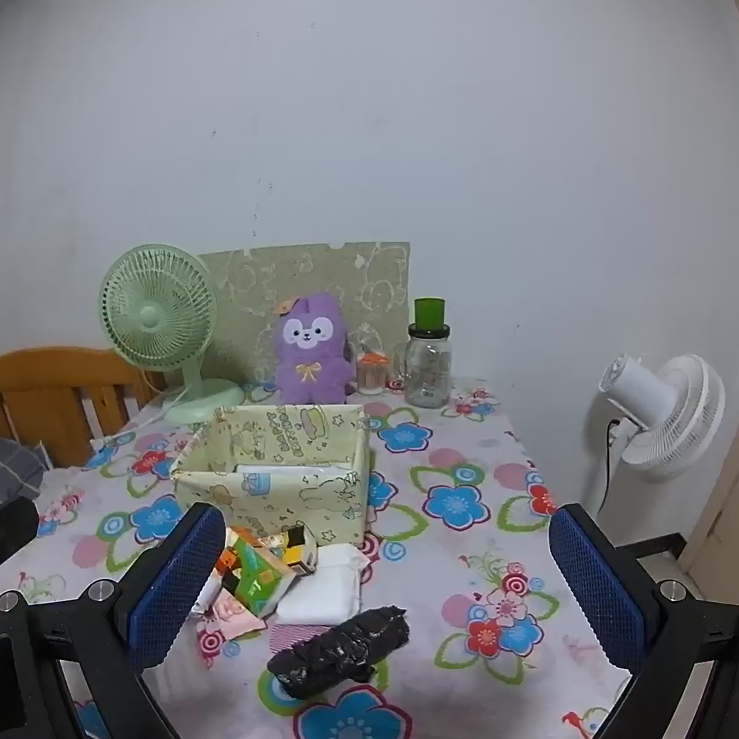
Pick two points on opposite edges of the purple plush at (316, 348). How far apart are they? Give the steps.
True size: about 12.8 cm
Endpoints: (275, 348), (343, 348)
Apparent size = 343 - 275 = 68 px
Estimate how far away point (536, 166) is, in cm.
64.1
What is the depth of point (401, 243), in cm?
70.8
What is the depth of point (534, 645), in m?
0.267
